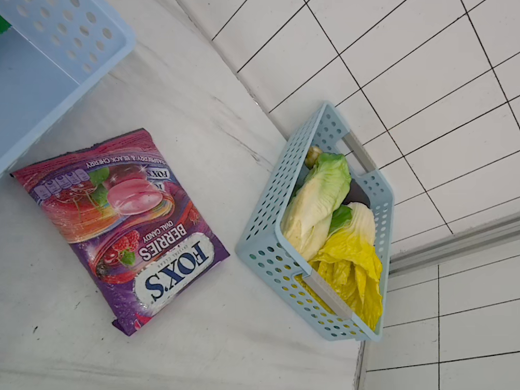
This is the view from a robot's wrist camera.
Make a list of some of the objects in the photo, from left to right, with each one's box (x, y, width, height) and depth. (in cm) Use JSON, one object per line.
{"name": "purple candy bag", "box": [12, 129, 217, 206], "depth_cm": 30.9}
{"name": "large blue plastic basket", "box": [237, 103, 157, 238], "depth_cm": 39.1}
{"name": "yellow plastic bag", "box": [309, 224, 74, 106], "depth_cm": 47.4}

